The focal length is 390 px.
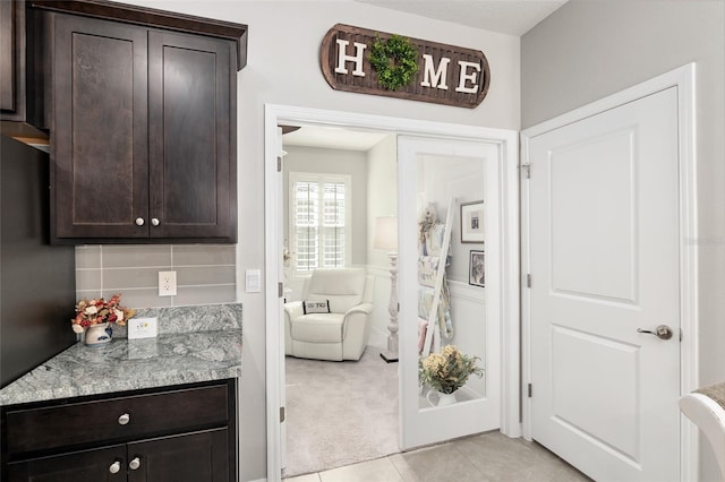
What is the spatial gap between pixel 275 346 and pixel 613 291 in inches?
70.8

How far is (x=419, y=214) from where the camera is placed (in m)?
2.50

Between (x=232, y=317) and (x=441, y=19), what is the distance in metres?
2.16

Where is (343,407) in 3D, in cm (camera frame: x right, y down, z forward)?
(-15, 132, 306)

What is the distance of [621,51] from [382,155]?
3.38 meters

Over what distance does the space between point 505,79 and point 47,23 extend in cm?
246

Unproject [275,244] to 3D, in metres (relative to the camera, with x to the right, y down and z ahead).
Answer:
(-0.47, 0.02, 2.10)

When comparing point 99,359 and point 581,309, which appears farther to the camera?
point 581,309

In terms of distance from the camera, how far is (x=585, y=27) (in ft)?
7.13

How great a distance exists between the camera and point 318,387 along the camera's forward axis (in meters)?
3.48

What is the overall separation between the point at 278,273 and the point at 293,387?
177cm

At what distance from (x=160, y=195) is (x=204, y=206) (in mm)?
178

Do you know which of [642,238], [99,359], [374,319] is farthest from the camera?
[374,319]

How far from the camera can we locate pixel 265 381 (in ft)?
6.84

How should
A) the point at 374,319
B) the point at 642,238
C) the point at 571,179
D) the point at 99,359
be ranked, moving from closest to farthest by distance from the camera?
the point at 99,359
the point at 642,238
the point at 571,179
the point at 374,319

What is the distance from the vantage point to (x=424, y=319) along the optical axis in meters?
2.53

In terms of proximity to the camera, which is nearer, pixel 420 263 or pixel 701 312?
pixel 701 312

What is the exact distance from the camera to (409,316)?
2.48 m

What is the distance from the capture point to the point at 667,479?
1.78 meters

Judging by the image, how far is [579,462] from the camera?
2.21m

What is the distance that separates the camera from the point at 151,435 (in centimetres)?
138

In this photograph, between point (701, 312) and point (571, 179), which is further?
point (571, 179)

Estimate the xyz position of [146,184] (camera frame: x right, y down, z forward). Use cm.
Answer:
(-90, -23, 161)
